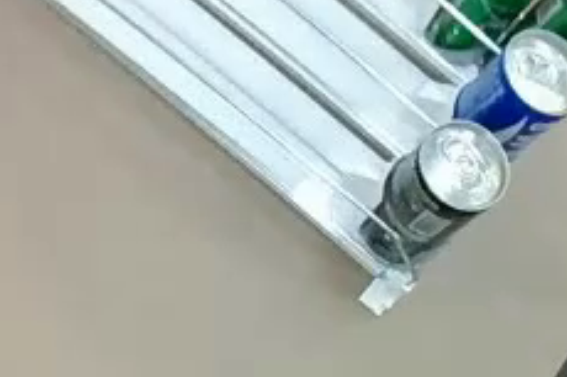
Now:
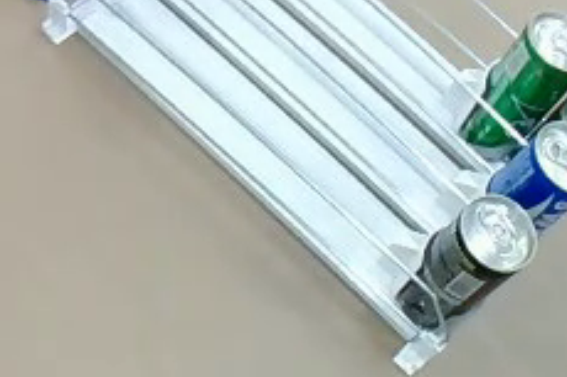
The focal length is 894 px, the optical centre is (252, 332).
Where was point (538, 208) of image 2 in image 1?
[511, 130]
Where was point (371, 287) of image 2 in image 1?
[330, 220]
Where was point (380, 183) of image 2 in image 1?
[337, 101]
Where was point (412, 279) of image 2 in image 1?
[371, 217]
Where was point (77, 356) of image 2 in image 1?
[10, 324]
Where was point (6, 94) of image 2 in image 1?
out of view
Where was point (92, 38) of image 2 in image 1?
out of view
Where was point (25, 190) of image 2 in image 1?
out of view
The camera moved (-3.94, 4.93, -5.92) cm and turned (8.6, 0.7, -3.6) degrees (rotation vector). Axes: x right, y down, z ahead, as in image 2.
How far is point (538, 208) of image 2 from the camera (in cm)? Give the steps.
Match in image 1: (511, 130)
Lens distortion: too large to triangulate
Estimated depth: about 56.5 cm
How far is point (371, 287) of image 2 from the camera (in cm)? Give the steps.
Match in image 1: (330, 220)
Lens distortion: small
Without the rotation = (330, 220) rotated by (-8.6, -0.7, 3.6) degrees = (321, 359)
Parallax in y = 359 - 287 = 72 px
Pixels from centre = 359 - 332 = 27 px
Depth = (focal length * move down - pixels from centre * move ahead) / parallax = (894 * 4.93 - 27 * (-5.92)) / 72 = (4407.42 - (-159.84)) / 72 = 4567.26 / 72 = 63.4 cm
